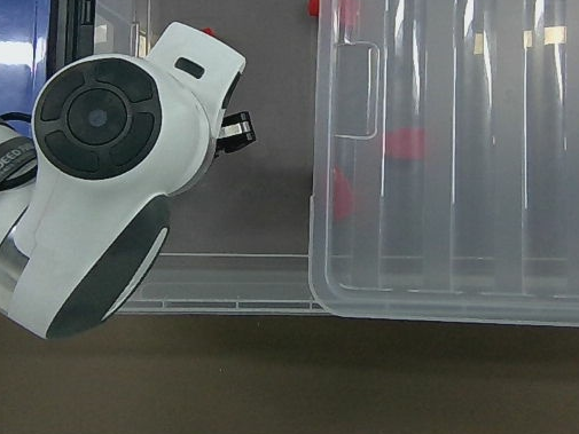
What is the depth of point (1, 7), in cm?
87.0
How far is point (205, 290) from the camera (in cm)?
84.0
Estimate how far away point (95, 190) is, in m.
0.440
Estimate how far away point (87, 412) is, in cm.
81.8
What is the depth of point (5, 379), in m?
0.817
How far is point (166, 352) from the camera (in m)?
0.832
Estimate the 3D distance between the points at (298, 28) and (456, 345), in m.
0.381
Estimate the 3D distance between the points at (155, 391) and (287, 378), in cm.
13.9
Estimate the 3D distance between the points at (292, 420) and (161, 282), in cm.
20.0
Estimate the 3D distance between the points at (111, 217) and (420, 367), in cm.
48.5
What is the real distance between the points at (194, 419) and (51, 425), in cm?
14.9
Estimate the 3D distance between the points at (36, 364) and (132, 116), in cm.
50.6
